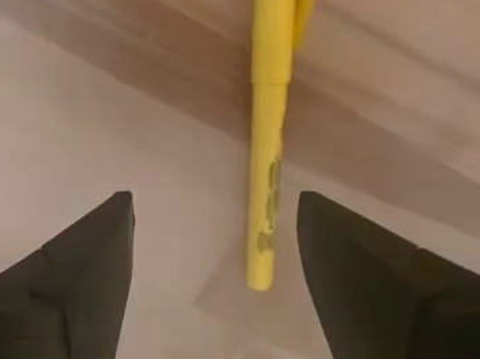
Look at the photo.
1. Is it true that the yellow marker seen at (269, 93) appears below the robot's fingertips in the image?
No.
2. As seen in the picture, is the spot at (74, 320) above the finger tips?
No.
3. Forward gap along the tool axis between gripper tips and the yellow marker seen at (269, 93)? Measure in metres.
Approximately 0.037 m.
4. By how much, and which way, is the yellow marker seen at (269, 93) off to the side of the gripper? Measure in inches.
It comes to 0.7 in right.
